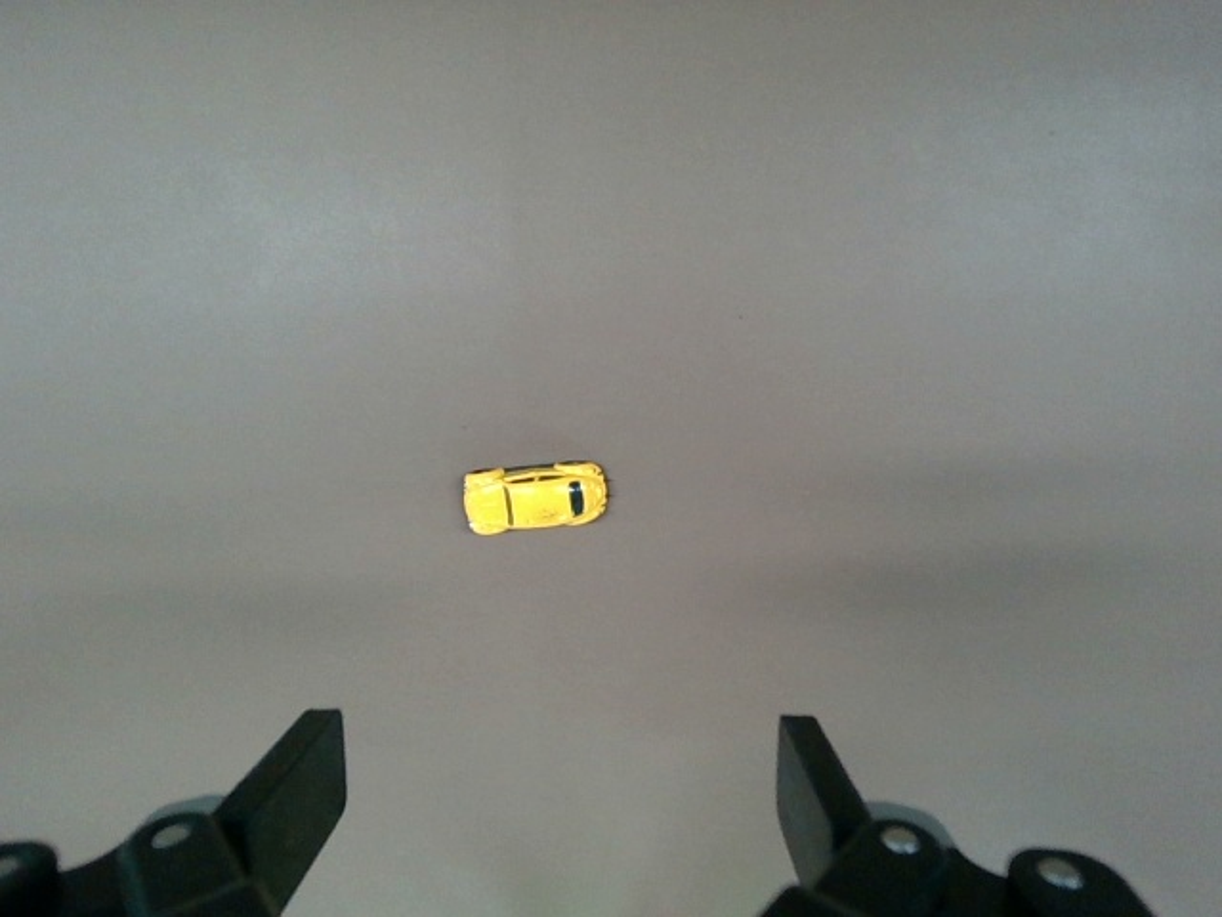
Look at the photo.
Could you tell me how long the yellow beetle car is in the real world? -> ~10.4 centimetres.
More than 8 centimetres wide: is that true of the yellow beetle car? True or false? -> False.
